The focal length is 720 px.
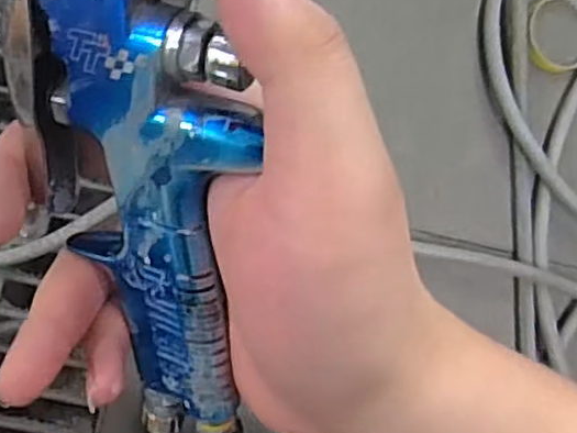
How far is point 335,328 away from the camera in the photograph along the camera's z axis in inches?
6.77

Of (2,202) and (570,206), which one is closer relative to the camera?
(2,202)

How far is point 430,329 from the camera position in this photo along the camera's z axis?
0.197 m

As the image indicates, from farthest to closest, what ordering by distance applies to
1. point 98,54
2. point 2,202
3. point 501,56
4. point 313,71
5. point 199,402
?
point 501,56 → point 199,402 → point 2,202 → point 98,54 → point 313,71

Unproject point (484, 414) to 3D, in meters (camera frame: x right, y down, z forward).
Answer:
(0.049, 0.052, 0.199)

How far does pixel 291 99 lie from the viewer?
0.162 m

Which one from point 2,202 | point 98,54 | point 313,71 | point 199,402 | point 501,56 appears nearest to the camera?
point 313,71

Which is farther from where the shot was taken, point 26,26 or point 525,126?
point 525,126

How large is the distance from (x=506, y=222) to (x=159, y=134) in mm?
765

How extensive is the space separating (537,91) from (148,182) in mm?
770

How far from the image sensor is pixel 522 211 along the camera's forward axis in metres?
0.897

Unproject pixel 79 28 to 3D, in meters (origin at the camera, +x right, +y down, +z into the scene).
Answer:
(-0.054, -0.049, 0.181)

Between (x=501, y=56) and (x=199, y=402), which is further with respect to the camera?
(x=501, y=56)

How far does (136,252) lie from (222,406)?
6.1 centimetres

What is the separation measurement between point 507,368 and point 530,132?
721mm

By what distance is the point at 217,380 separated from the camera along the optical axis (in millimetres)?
230

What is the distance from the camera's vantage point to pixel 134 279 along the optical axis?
21.6 cm

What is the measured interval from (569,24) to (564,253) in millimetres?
264

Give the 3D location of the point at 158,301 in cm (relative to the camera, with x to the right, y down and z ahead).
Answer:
(-4.0, 2.6, 21.7)

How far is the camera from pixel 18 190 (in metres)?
0.208

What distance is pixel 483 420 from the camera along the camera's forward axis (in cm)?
19.8

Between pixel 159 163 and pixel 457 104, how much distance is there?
0.714 meters

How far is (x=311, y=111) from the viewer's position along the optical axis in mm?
162
